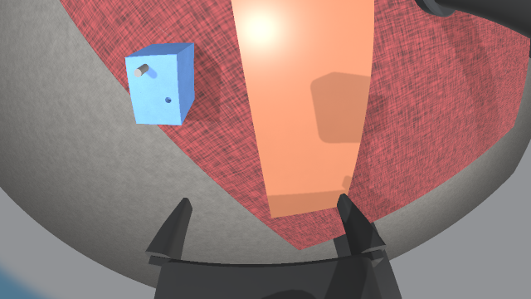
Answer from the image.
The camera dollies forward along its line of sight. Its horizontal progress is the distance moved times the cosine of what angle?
~51 degrees
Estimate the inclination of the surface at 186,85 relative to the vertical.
~0 degrees
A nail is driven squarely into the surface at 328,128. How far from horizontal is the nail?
~90 degrees
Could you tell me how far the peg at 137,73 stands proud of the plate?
~1.4 cm
